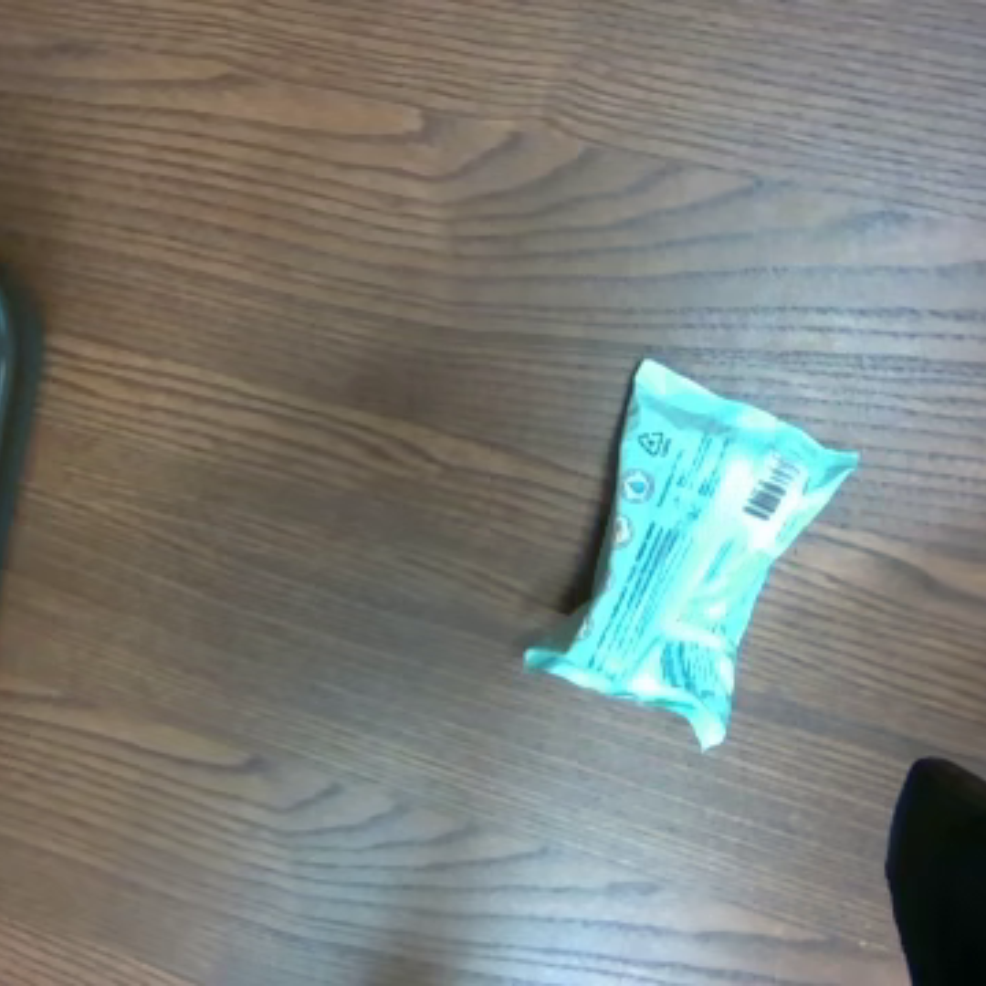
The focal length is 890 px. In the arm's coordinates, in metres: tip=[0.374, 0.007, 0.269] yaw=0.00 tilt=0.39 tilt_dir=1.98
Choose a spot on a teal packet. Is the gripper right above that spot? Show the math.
Teal packet: at (727, 480)
Going straight down, the gripper lands at: (513, 515)
Error right in the image ≈ 0.079 m
Error up in the image ≈ 0.019 m
Image right, in the arm's axes = (cos(yaw), sin(yaw)) = (cos(0.00), sin(0.00)) = (1.000, 0.000)
Image up, in the arm's axes = (-sin(yaw), cos(yaw)) = (0.000, 1.000)
Move = error right * image right + error up * image up = 0.079 * (1.000, 0.000) + 0.019 * (0.000, 1.000) = (0.079, 0.019) m
Goal = tip + move = (0.374, 0.007) + (0.079, 0.019) = (0.453, 0.026) m
Distance to move = sqrt(0.079^2 + 0.019^2) = 0.081 m
Lined up (within 0.02 m)? 0.081 >= 0.02, so no
